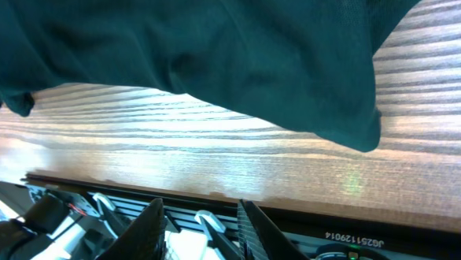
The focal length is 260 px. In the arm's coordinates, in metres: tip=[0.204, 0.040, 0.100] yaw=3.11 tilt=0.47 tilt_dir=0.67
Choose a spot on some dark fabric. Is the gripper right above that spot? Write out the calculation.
Dark fabric: at (260, 43)
Spot straight below the gripper: (265, 72)
Offset right in the picture ~ -0.006 m
Offset up in the picture ~ 0.020 m
Picture right, in the arm's axes = (cos(yaw), sin(yaw)) = (cos(3.11), sin(3.11)) = (-1.000, 0.032)
Picture up, in the arm's axes = (-sin(yaw), cos(yaw)) = (-0.032, -1.000)
Move = offset right * picture right + offset up * picture up = -0.006 * (-1.000, 0.032) + 0.020 * (-0.032, -1.000) = (0.005, -0.020) m
New position = tip + move = (0.204, 0.040) + (0.005, -0.020) = (0.209, 0.020) m
Distance to move = sqrt(0.005**2 + (-0.020)**2) = 0.021 m
Lined up (within 0.02 m)? 0.021 >= 0.02, so no
